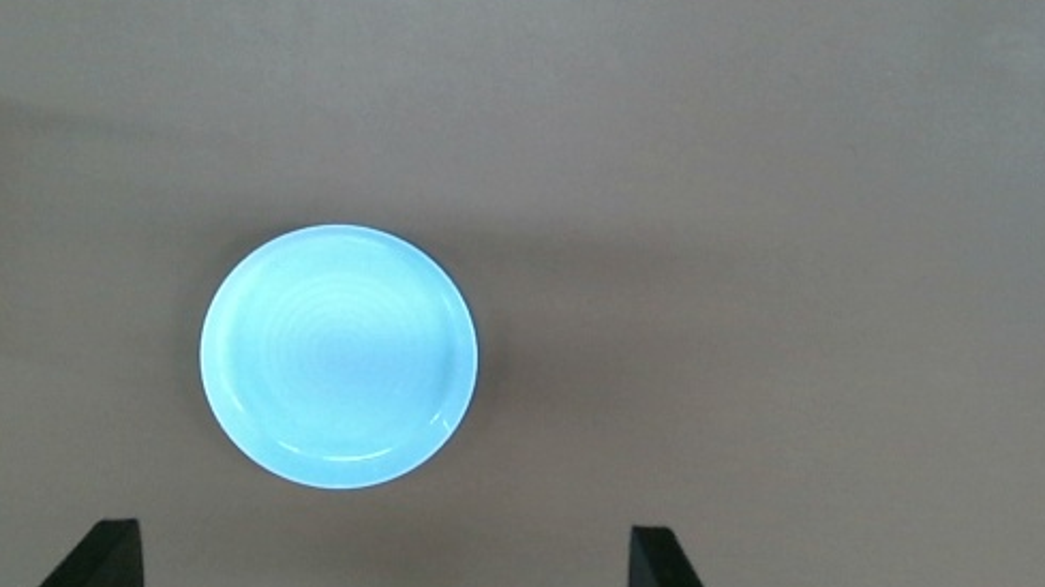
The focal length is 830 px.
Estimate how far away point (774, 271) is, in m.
0.575
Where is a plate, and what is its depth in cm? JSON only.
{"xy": [337, 337], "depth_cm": 57.1}
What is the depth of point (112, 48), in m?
0.531
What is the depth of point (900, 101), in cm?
55.7
